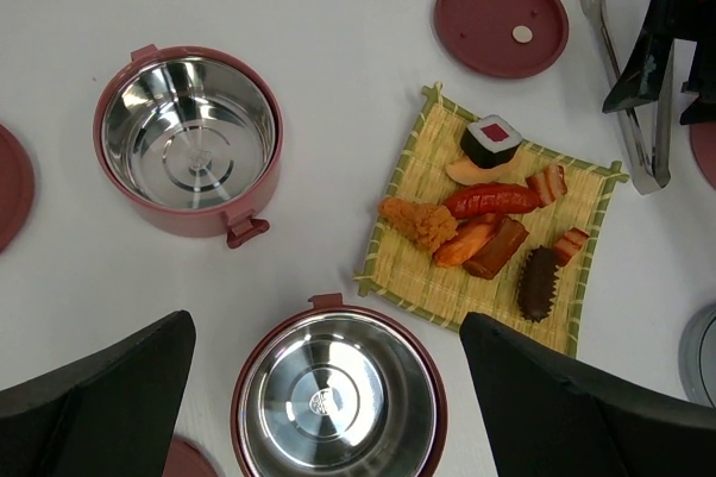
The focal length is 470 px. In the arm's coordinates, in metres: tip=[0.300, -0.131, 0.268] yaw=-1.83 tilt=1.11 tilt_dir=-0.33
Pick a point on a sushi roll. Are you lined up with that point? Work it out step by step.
Sushi roll: pixel (490, 142)
Spot straight below the gripper: (289, 356)
Offset right in the image ≈ 0.172 m
Offset up in the image ≈ 0.193 m
Image right, in the arm's axes = (cos(yaw), sin(yaw)) = (cos(-1.83), sin(-1.83)) = (-0.256, -0.967)
Image up, in the arm's axes = (-sin(yaw), cos(yaw)) = (0.967, -0.256)
Move = offset right * image right + offset up * image up = 0.172 * (-0.256, -0.967) + 0.193 * (0.967, -0.256) = (0.143, -0.216) m
Target = tip + move = (0.300, -0.131) + (0.143, -0.216) = (0.443, -0.347) m
Distance to move = sqrt(0.143^2 + (-0.216)^2) = 0.259 m
Lined up (within 0.02 m)? 0.259 >= 0.02, so no
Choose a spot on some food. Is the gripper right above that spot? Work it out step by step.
Food: pixel (428, 225)
Spot straight below the gripper: (289, 356)
Offset right in the image ≈ 0.112 m
Offset up in the image ≈ 0.111 m
Image right, in the arm's axes = (cos(yaw), sin(yaw)) = (cos(-1.83), sin(-1.83)) = (-0.256, -0.967)
Image up, in the arm's axes = (-sin(yaw), cos(yaw)) = (0.967, -0.256)
Move = offset right * image right + offset up * image up = 0.112 * (-0.256, -0.967) + 0.111 * (0.967, -0.256) = (0.079, -0.137) m
Target = tip + move = (0.300, -0.131) + (0.079, -0.137) = (0.379, -0.268) m
Distance to move = sqrt(0.079^2 + (-0.137)^2) = 0.158 m
Lined up (within 0.02 m)? 0.158 >= 0.02, so no
